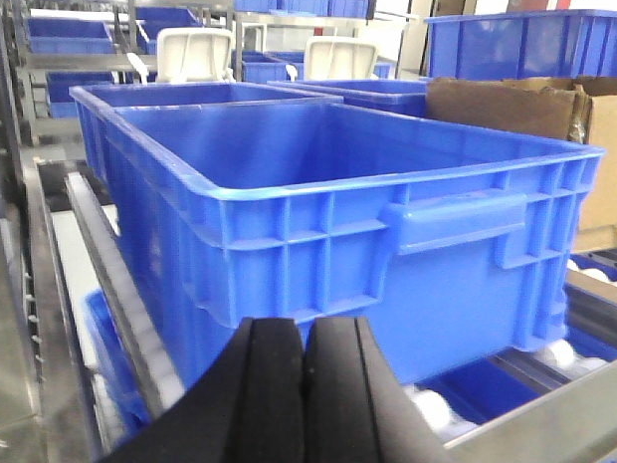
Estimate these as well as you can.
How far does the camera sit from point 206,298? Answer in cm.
That's 29.2 cm.
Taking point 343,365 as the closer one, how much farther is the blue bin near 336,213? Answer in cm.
That's about 18.9 cm.
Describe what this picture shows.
A wrist or gripper camera looks past two dark fingers at a big plastic bin on a metal-framed roller track, with more bins and a cardboard box behind it.
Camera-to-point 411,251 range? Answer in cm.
Estimated at 29.2 cm.
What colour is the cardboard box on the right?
Brown
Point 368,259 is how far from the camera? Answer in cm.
Estimated at 30.3 cm.
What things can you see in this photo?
Plastic bins, a cardboard box, metal rails, white rollers, dark gripper fingers
